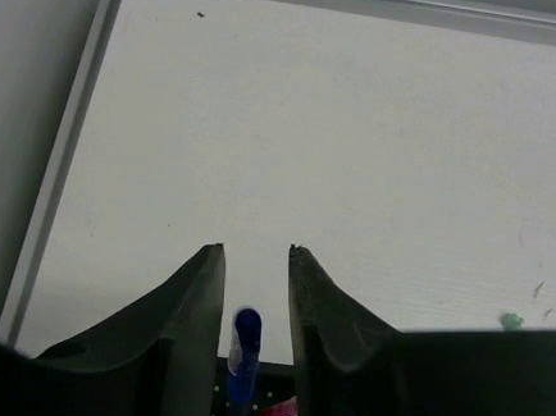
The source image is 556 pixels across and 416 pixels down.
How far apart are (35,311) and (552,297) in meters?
0.358

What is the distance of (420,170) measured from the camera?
1.254ft

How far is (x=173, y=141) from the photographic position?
1.240ft

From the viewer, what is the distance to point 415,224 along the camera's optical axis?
368 millimetres

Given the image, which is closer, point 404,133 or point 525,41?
point 404,133

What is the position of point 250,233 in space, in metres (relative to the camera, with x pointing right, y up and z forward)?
(-0.020, -0.018, 0.359)

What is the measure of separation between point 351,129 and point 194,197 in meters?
0.132

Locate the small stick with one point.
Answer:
(277,414)

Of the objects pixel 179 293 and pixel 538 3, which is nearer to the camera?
pixel 179 293

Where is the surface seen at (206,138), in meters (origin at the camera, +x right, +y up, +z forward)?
(-0.054, 0.053, 0.380)

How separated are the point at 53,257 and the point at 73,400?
32.8 centimetres

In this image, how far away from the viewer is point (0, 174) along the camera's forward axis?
1.437 ft

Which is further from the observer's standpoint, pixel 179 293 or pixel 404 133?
pixel 404 133

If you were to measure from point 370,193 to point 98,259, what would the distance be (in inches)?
7.90

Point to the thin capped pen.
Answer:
[242, 351]

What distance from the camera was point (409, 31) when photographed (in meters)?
0.424

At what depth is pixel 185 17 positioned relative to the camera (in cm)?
41.4

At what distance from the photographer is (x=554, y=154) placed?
39.3cm

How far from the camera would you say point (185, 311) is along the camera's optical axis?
0.094m
